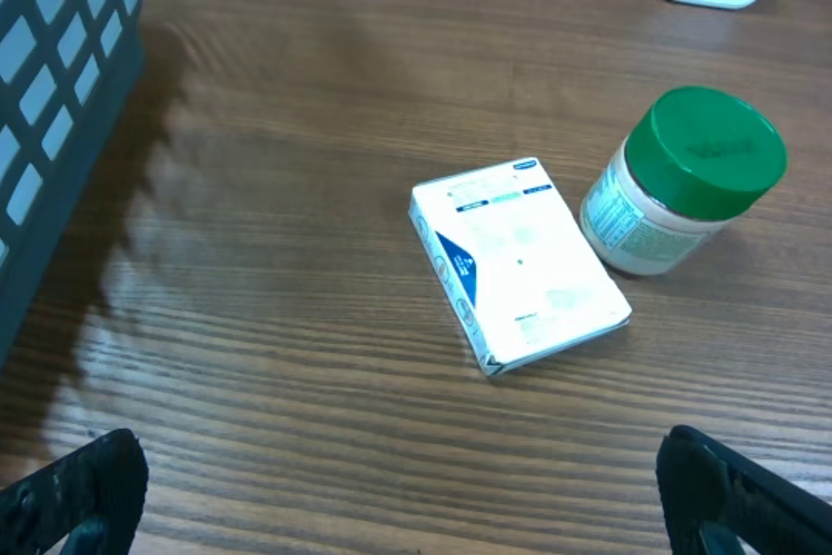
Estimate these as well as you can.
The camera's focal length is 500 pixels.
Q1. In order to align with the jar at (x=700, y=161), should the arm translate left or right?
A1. Right, as far as I can tell.

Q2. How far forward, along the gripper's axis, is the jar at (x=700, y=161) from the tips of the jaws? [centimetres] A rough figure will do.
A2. Looks like 15 cm.

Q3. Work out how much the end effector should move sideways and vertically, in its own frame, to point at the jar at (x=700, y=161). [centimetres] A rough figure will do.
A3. In the tool frame, pointing the fingers straight at the jar at (x=700, y=161) calls for a shift of 13 cm right and 2 cm up.

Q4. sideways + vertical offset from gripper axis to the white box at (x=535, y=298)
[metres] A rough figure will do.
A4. It's 0.06 m right and 0.05 m down in the gripper's frame.

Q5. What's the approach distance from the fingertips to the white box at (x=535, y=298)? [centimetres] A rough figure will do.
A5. About 15 cm along the axis.

